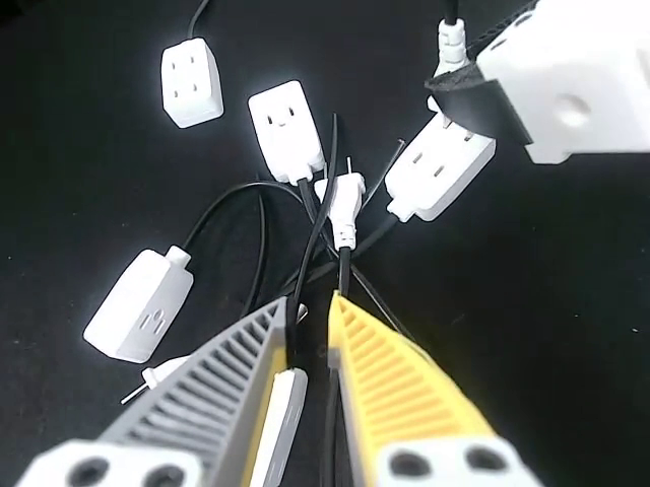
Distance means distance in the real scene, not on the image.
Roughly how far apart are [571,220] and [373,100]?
0.116m

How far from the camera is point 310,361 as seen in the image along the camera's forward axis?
0.685 ft

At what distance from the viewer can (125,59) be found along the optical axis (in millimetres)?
306

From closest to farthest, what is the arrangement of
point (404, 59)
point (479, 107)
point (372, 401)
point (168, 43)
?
point (372, 401), point (479, 107), point (404, 59), point (168, 43)

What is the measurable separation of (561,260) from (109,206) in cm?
23.5

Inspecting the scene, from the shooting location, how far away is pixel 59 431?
0.730ft

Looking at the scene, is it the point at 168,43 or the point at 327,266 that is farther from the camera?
the point at 168,43

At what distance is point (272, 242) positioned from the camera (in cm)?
23.4

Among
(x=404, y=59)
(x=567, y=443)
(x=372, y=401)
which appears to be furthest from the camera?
(x=404, y=59)

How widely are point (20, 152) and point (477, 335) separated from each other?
0.957 ft

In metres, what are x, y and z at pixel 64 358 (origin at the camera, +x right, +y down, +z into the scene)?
(-0.127, 0.062, 0.236)

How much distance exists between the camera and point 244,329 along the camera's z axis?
11.3cm

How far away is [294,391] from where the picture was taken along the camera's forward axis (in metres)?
0.184

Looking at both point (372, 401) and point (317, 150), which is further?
point (317, 150)

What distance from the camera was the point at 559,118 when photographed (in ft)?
0.407

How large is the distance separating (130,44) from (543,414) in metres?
0.318

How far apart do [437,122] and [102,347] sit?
18.2 cm

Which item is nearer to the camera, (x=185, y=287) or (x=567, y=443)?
(x=567, y=443)

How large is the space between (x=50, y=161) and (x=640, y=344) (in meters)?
0.324

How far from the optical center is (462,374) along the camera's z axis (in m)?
0.193

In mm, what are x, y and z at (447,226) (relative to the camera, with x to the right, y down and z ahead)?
(63, -5, 218)

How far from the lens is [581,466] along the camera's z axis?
0.173 m

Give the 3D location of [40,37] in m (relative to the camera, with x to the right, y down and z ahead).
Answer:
(-0.199, -0.145, 0.335)
